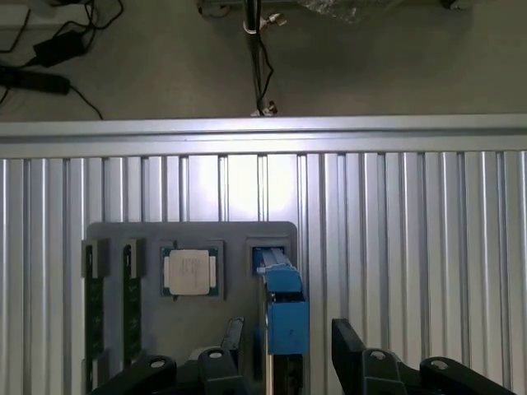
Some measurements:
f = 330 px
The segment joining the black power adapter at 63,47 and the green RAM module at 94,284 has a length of 122 cm.
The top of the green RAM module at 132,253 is 3 cm above the table.
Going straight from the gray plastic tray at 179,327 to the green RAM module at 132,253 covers 8 cm.
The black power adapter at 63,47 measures 9 cm across.
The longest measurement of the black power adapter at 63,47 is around 20 cm.
